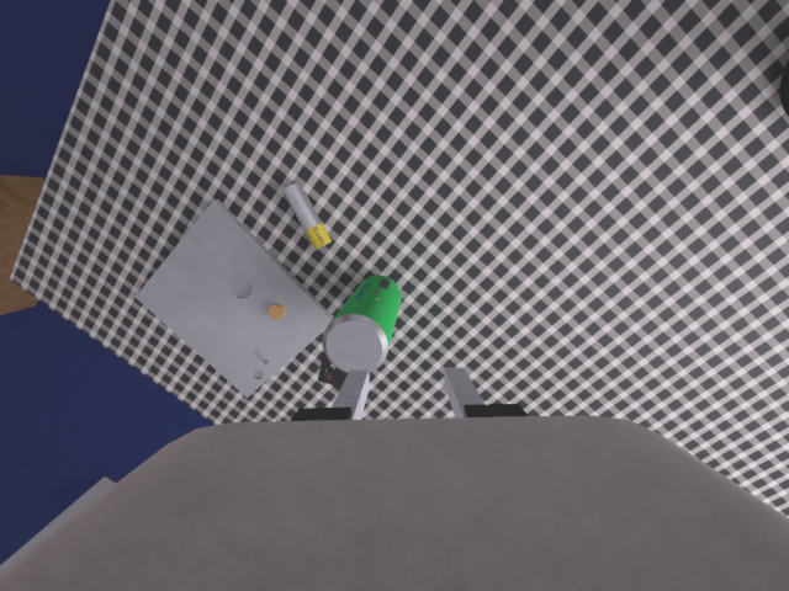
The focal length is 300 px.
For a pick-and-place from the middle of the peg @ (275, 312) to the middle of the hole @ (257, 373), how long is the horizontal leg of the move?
4.0 inches
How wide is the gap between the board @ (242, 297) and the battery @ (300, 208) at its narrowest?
1.9 inches
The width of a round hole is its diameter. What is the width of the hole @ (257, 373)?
0.7 inches
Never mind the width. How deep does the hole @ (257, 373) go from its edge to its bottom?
0.2 inches
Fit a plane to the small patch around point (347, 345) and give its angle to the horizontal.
0 degrees
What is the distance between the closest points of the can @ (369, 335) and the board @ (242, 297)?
1.5 inches
